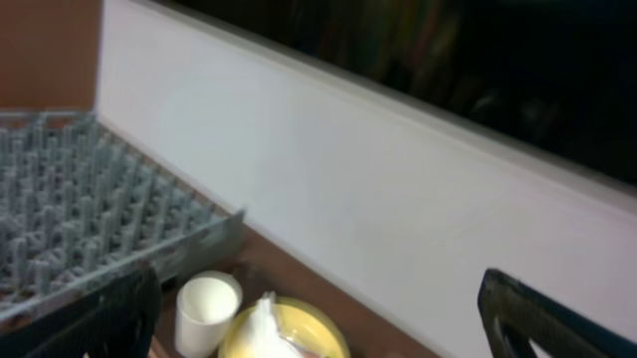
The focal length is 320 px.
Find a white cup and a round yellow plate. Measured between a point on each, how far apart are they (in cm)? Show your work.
White cup: pixel (209, 296), depth ≈ 43.0 cm
Round yellow plate: pixel (309, 327), depth ≈ 52.7 cm
Gap in the image plane ≈ 15.7 cm
Depth gap = 52.7 - 43.0 = 9.7 cm
Total distance = √(gap in the image plane² + depth gap²) = √(15.7² + 9.7²) = 18.5 cm
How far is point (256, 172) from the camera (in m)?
0.702
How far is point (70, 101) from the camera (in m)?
0.879
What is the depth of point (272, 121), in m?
0.658
